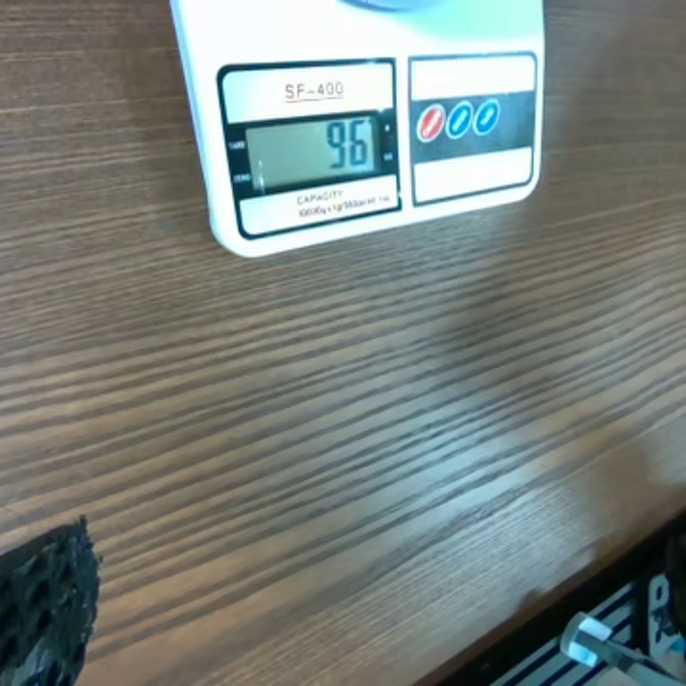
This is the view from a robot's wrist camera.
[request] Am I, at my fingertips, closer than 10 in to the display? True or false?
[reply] True
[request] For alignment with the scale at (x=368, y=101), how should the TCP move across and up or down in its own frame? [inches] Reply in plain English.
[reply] In the tool frame, pointing the fingers straight at the scale at (x=368, y=101) calls for a shift of 0.4 in to the left and 2.1 in up.
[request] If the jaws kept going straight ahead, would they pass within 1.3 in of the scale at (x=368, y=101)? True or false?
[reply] False
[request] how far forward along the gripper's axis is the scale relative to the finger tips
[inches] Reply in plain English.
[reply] The forward offset of the scale from the gripper's fingertips along the gripper's axis is 6.5 in.
